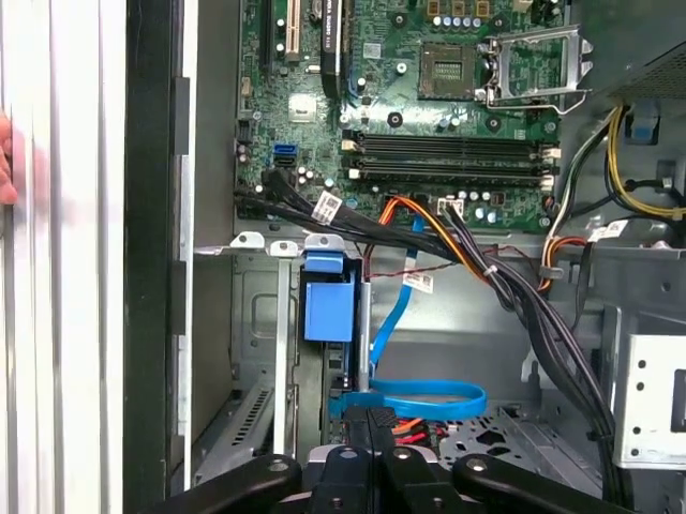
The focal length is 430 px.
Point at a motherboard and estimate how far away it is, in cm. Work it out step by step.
Pixel: (362, 93)
Edges: (239, 102), (559, 117)
Span in pixels = √((559 - 239)² + (117 - 102)²) = 320 px
Real span ≈ 24.5 cm
Distance = focal length × real span / span in pixels = 430 × 24.5 / 320 = 32.9 cm
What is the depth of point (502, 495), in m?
0.10
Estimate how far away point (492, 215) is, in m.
0.32
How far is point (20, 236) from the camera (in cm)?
35.2
